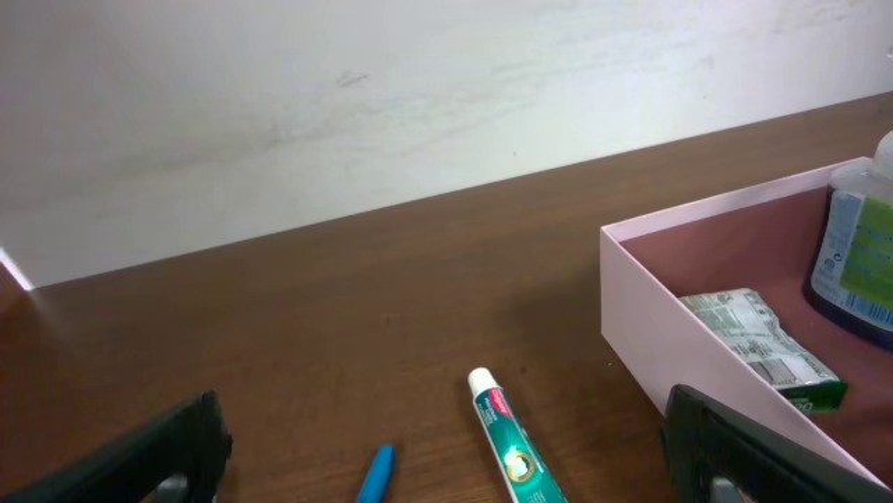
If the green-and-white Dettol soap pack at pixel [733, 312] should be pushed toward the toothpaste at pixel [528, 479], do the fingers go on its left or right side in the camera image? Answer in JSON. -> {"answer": "right"}
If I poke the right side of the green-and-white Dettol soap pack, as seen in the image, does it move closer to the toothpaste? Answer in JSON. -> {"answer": "yes"}
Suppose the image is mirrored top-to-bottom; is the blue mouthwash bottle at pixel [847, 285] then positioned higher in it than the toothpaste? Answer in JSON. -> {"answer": "no"}
